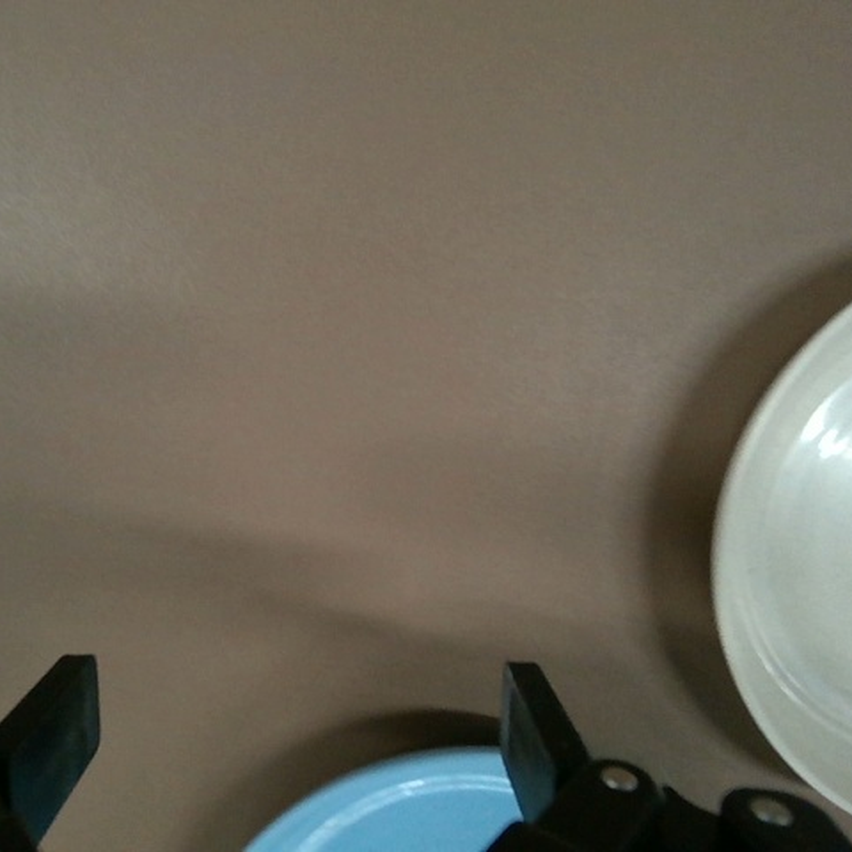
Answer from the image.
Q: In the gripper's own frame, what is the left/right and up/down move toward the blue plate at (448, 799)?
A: right: 4.6 cm, then down: 7.1 cm
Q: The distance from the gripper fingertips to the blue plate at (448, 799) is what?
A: ~10.9 cm
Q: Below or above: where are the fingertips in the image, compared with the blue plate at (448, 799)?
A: above
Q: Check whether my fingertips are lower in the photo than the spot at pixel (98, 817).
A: no
